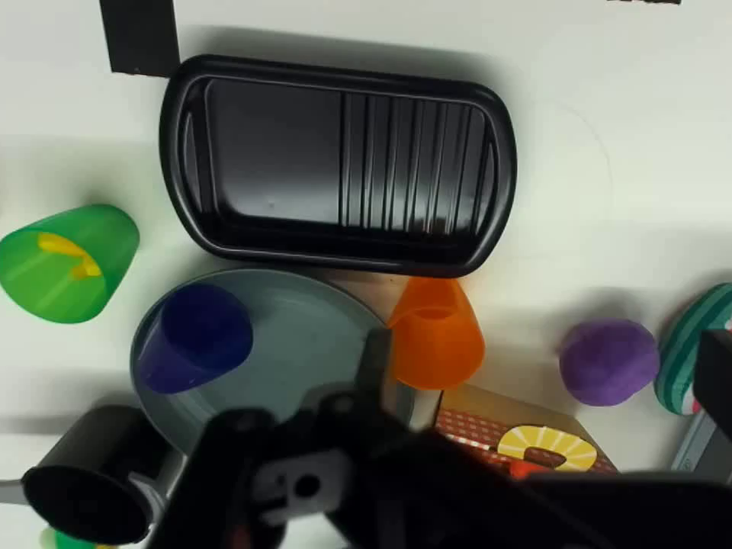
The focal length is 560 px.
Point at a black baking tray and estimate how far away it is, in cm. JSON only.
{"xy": [274, 152], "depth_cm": 42.6}
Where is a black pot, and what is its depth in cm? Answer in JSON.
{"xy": [101, 476], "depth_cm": 47.7}
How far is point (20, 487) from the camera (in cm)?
51.0
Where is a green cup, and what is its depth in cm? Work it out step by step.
Location: (66, 262)
Edge pixels: (54, 214), (89, 320)
Apparent size = √((89 - 54)² + (320 - 214)²) = 112 px
Real size ≈ 8.0 cm
Depth = focal length × real size / apparent size = 560 × 8.0 / 112 = 40.0 cm
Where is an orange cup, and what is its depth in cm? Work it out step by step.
Location: (437, 335)
Edge pixels: (436, 279), (436, 390)
Apparent size = 390 - 279 = 111 px
Real size ≈ 9.0 cm
Depth = focal length × real size / apparent size = 560 × 9.0 / 111 = 45.4 cm
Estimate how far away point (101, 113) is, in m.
0.42
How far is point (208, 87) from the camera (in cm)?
40.0
